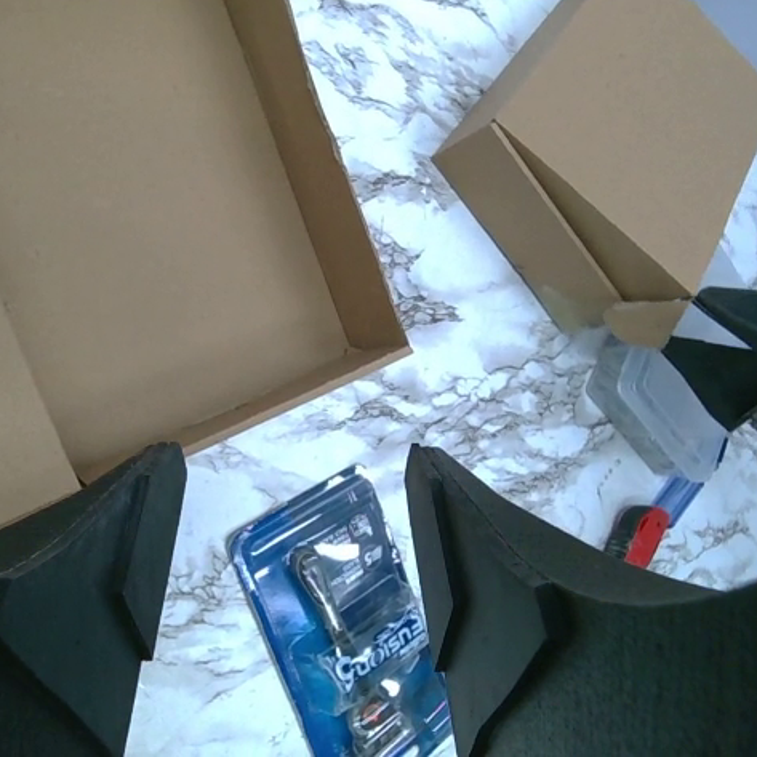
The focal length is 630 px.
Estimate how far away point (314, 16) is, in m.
0.413
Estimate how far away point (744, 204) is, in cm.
69.9
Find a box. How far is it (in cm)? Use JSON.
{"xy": [602, 156], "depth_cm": 43.0}
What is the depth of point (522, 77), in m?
0.433
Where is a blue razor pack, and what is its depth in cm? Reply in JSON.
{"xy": [319, 565], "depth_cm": 37.3}
